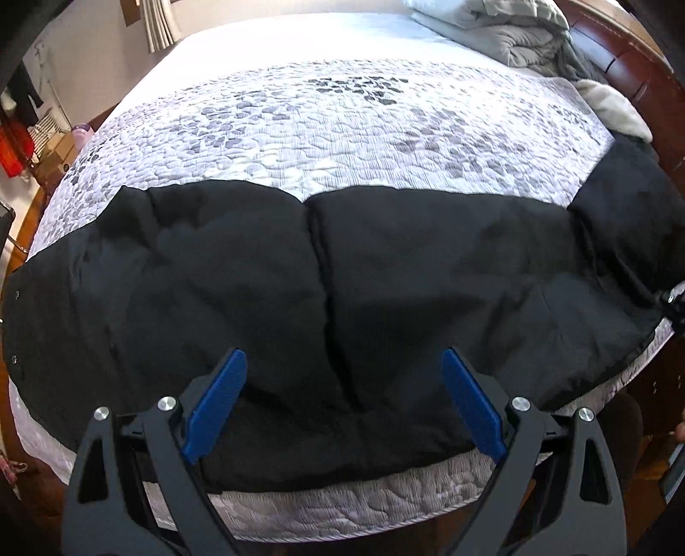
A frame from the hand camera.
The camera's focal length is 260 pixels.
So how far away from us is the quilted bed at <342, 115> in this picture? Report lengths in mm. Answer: Maybe 317 millimeters.
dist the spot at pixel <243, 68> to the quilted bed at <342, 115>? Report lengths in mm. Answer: About 415 millimeters, straight-line.
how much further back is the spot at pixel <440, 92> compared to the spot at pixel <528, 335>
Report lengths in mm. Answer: Approximately 207 millimeters.
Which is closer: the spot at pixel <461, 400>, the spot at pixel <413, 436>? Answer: The spot at pixel <461, 400> is nearer.
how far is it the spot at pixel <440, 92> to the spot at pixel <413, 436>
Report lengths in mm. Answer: 529 millimeters or so.
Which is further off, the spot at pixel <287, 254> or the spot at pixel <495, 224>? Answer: Probably the spot at pixel <495, 224>.
